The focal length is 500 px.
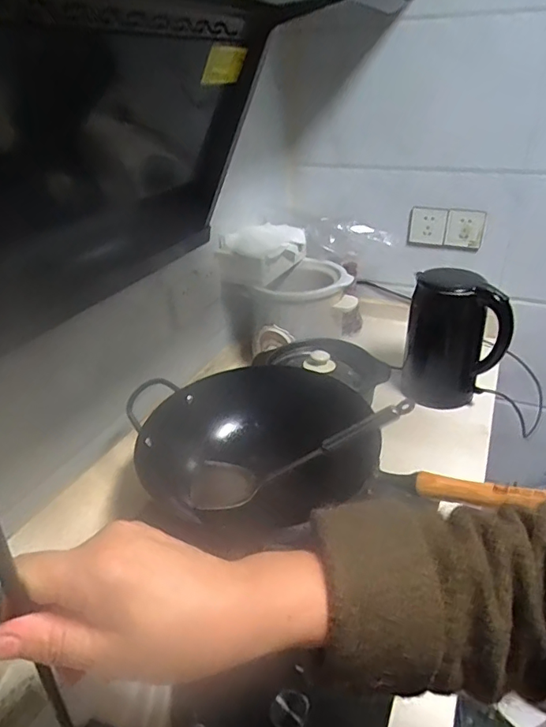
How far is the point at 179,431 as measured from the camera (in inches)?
30.10

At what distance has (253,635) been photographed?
241 millimetres

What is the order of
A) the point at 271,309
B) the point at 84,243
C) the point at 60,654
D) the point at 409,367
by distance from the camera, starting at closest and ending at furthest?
the point at 60,654 < the point at 84,243 < the point at 271,309 < the point at 409,367

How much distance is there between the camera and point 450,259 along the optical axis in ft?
4.111

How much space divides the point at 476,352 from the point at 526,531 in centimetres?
83.1

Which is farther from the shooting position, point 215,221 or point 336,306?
point 215,221

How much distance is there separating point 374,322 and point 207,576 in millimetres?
1216

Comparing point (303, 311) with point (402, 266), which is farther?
point (402, 266)

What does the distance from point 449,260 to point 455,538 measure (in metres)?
1.089

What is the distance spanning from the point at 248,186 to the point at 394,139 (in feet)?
1.129

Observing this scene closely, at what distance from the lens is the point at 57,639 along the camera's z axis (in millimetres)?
222

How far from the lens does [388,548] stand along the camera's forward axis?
0.272 m

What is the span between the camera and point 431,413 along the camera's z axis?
1.019m

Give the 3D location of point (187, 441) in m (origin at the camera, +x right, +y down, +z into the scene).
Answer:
(-0.132, 0.120, 0.764)

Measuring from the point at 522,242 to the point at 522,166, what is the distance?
0.189 meters

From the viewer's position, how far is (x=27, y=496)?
2.388 feet

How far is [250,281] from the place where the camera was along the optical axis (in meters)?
1.051

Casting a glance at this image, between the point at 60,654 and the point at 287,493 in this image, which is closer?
the point at 60,654

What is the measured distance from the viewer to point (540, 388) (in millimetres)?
1276

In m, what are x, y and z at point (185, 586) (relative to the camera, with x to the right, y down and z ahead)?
(-0.042, 0.108, 0.239)

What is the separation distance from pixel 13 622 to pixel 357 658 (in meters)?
0.164

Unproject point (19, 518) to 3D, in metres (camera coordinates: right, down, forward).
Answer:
(-0.363, 0.222, 0.708)

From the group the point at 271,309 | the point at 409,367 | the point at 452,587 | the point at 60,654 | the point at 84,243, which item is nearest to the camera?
the point at 60,654
